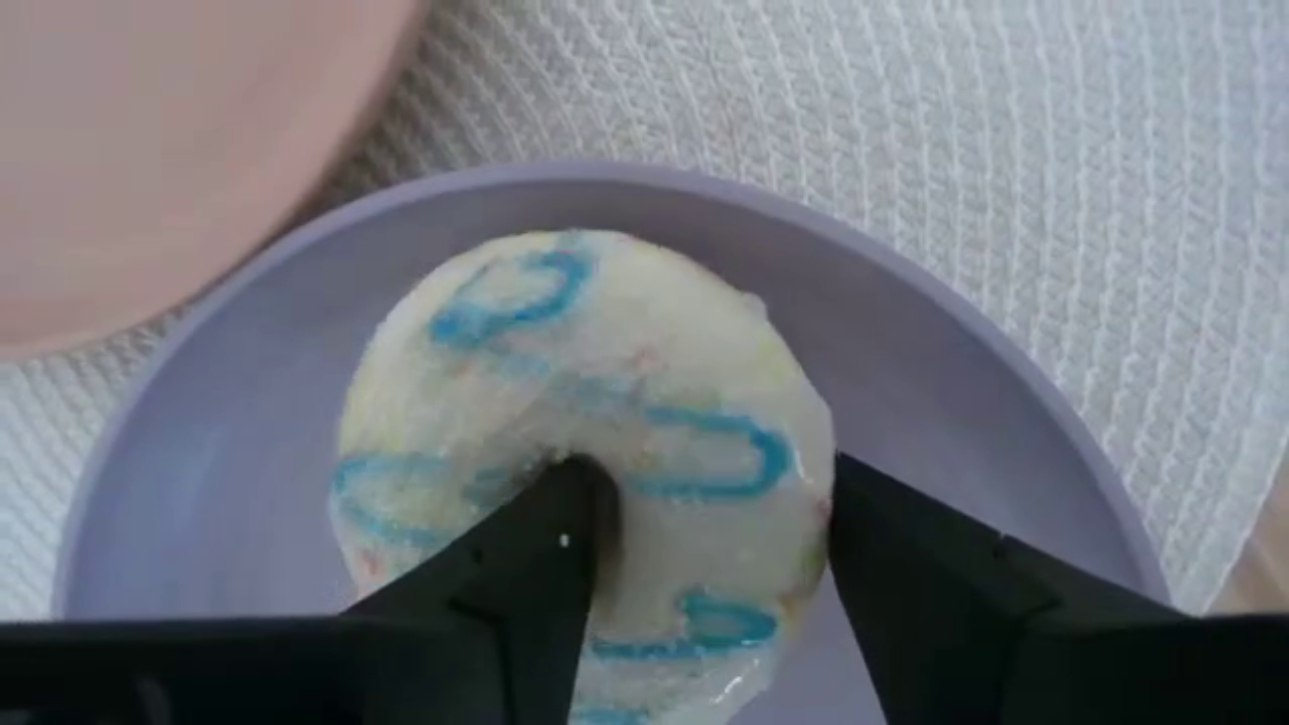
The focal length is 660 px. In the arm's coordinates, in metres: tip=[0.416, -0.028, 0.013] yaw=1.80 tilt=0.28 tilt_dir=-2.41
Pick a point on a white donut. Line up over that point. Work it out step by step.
White donut: pixel (677, 540)
Where the gripper would land: (709, 478)
Error right in the picture ~ -0.003 m
Error up in the picture ~ -0.004 m
Picture right, in the arm's axes = (cos(yaw), sin(yaw)) = (cos(1.80), sin(1.80)) = (-0.227, 0.974)
Picture up, in the arm's axes = (-sin(yaw), cos(yaw)) = (-0.974, -0.227)
Move = error right * picture right + error up * picture up = -0.003 * (-0.227, 0.974) + (-0.004) * (-0.974, -0.227) = (0.005, -0.002) m
Target = tip + move = (0.416, -0.028) + (0.005, -0.002) = (0.421, -0.030) m
Length of the move = sqrt(0.005**2 + (-0.002)**2) = 0.005 m
Lined up before the move (within 0.02 m)? 0.005 < 0.02, so yes
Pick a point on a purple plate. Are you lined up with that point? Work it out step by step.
Purple plate: pixel (967, 431)
Where the gripper would land: (709, 478)
Error right in the picture ~ 0.043 m
Error up in the picture ~ 0.007 m
Picture right, in the arm's axes = (cos(yaw), sin(yaw)) = (cos(1.80), sin(1.80)) = (-0.227, 0.974)
Picture up, in the arm's axes = (-sin(yaw), cos(yaw)) = (-0.974, -0.227)
Move = error right * picture right + error up * picture up = 0.043 * (-0.227, 0.974) + 0.007 * (-0.974, -0.227) = (-0.017, 0.040) m
Target = tip + move = (0.416, -0.028) + (-0.017, 0.040) = (0.399, 0.012) m
Length of the move = sqrt((-0.017)**2 + 0.040**2) = 0.043 m
Lined up (within 0.02 m)? 0.043 >= 0.02, so no
